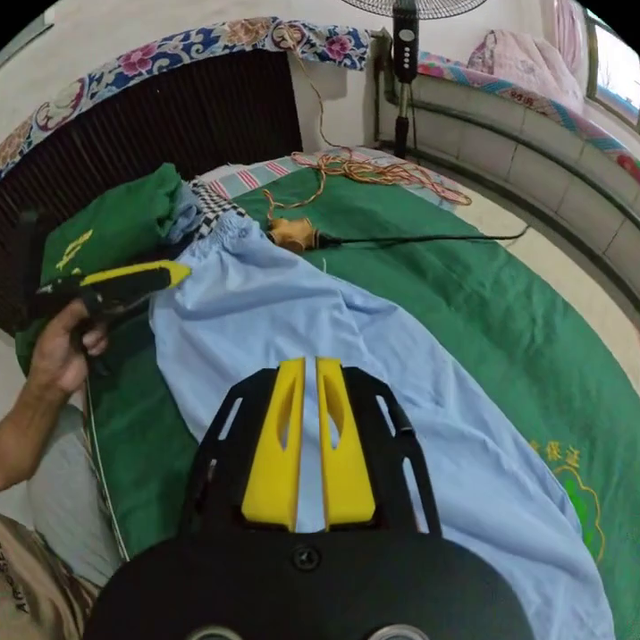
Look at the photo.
How far away does the spot at pixel (429, 282) sit from the point where this was shot? Measure in inches. Digits only. 17.1
From the camera, how far is the spot at pixel (473, 369)? Measure in inches. Digits only. 12.7
Which is further off, the spot at pixel (395, 256) or the spot at pixel (378, 480)? spot at pixel (395, 256)
The spot at pixel (160, 501) or the spot at pixel (442, 242), which one's closer? spot at pixel (160, 501)
Distance of the spot at pixel (414, 172) from the lens? Measure in inches. Digits only. 28.8
The spot at pixel (442, 242) to the spot at pixel (160, 501), how far? Measure in inches. Digits only. 25.5
What is the Euclidean distance between the spot at pixel (429, 282) and the spot at pixel (395, 256)? Measure in inches. Digits only. 3.4
